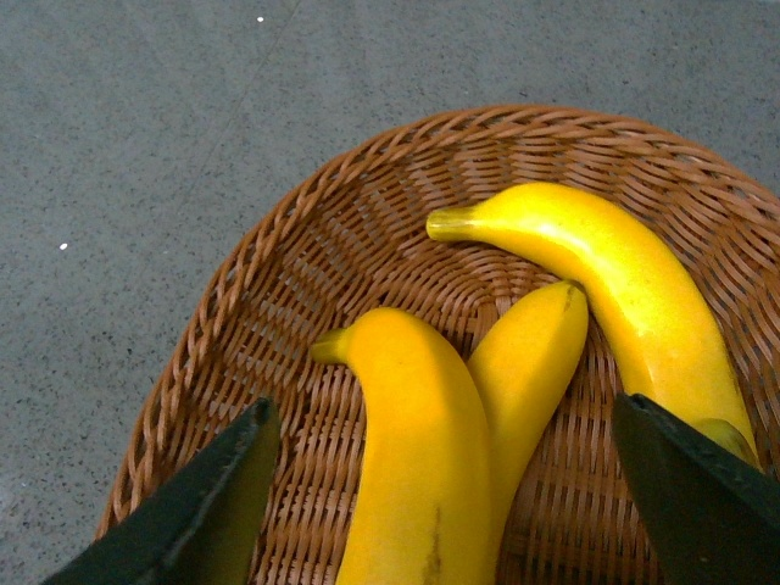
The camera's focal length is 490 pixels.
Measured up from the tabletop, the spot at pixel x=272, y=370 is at 2.9 cm.
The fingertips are 13.4 cm off the tabletop.
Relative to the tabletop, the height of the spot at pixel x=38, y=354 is 0.0 cm.
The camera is 23.3 cm above the tabletop.
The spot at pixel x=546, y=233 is 4.0 cm above the tabletop.
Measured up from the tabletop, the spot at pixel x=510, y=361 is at 4.4 cm.
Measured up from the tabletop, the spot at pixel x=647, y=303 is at 4.5 cm.
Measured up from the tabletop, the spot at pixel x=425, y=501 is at 7.4 cm.
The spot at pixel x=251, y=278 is 6.0 cm above the tabletop.
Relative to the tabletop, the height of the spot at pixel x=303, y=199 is 6.3 cm.
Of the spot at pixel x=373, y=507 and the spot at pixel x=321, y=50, the spot at pixel x=321, y=50 is lower.
